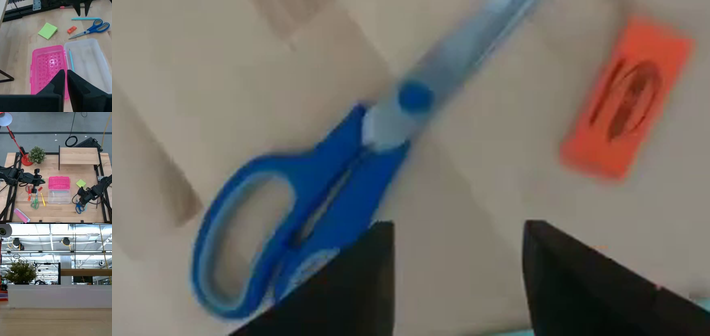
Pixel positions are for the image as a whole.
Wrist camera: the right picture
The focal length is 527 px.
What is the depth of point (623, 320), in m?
0.066
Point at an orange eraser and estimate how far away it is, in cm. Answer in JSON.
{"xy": [628, 96], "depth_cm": 16.0}
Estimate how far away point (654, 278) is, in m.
0.175
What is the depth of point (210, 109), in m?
0.198
